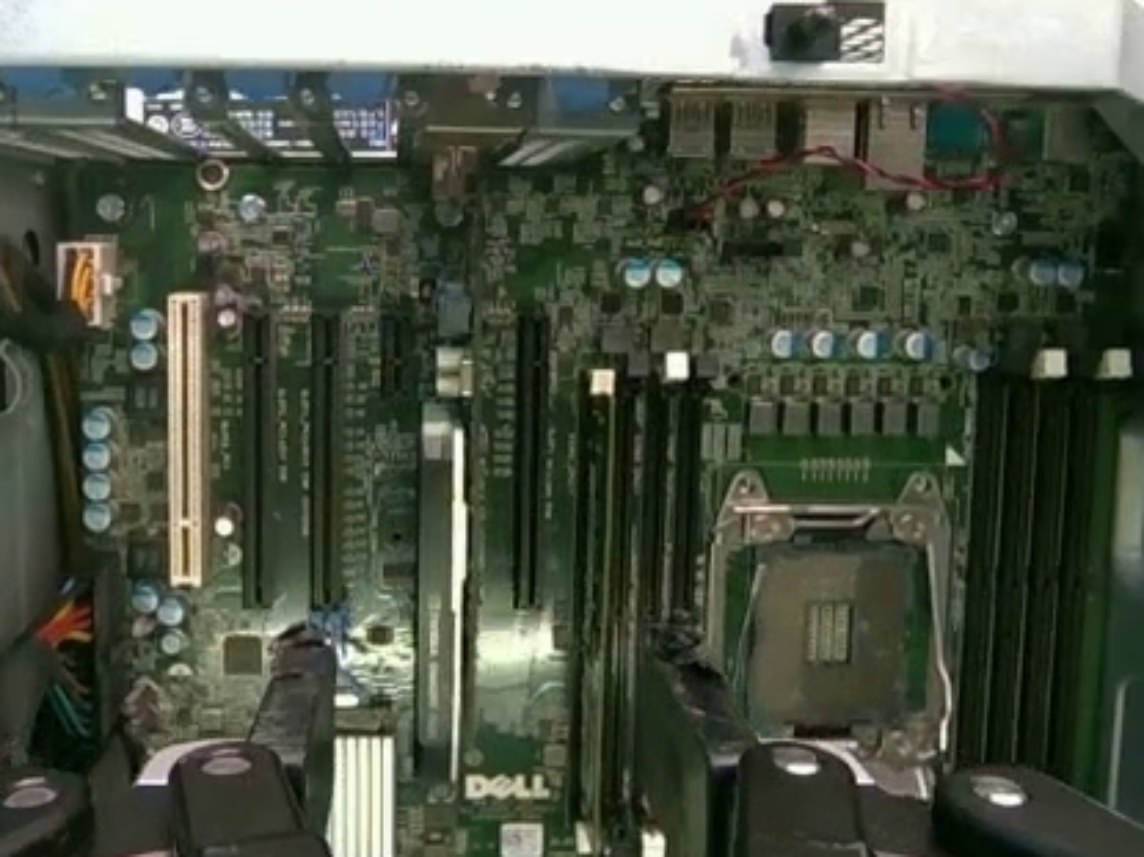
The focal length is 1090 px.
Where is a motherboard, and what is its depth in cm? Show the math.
Location: (326, 398)
Endpoints: (125, 563), (975, 503)
Apparent size = √((975 - 125)² + (563 - 503)²) = 852 px
True size ≈ 26.3 cm
Distance = focal length × true size / apparent size = 1090 × 26.3 / 852 = 33.6 cm
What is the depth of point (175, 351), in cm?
31.3
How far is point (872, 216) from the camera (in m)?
0.330
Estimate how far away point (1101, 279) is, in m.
0.334
